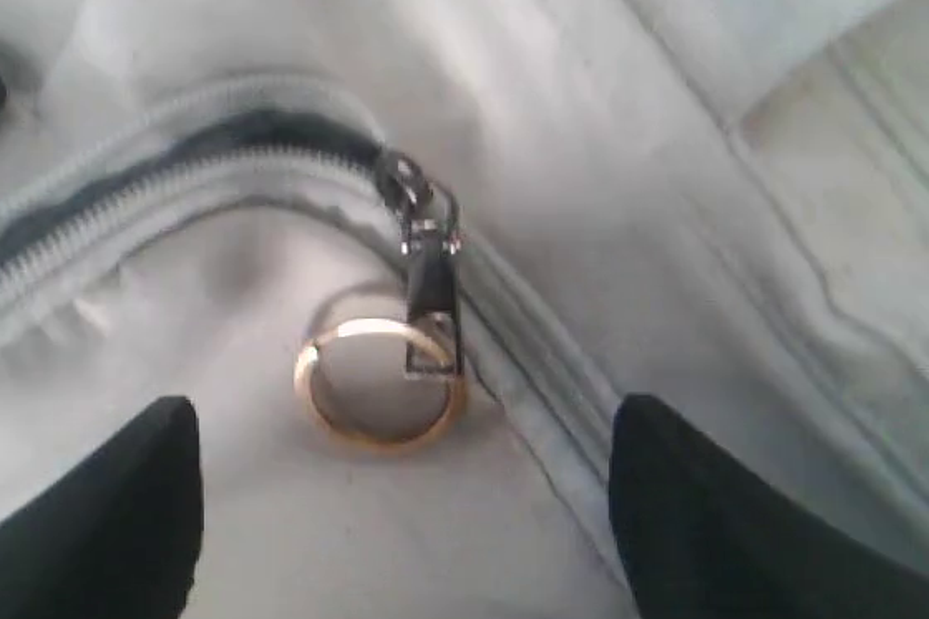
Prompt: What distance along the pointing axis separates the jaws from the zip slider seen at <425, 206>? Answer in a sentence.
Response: Moving straight along its axis, the tool tip reaches the level of the zip slider seen at <425, 206> after 42 millimeters.

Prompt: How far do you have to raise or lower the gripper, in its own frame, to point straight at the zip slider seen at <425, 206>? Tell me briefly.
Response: It's 24 millimeters up in the gripper's frame.

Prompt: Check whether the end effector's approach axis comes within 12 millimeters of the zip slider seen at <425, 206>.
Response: No.

